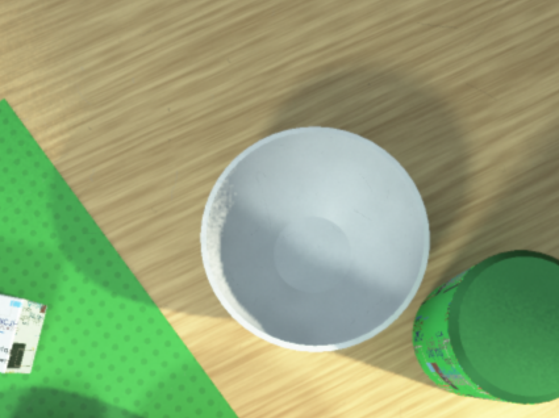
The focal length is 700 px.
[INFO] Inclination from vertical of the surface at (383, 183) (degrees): 22 degrees
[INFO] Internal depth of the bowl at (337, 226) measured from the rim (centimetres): 6 cm
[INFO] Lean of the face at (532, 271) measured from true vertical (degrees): 90 degrees
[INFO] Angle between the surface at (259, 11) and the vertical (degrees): 90 degrees
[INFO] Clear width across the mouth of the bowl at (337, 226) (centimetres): 12 cm
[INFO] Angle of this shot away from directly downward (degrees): 14 degrees
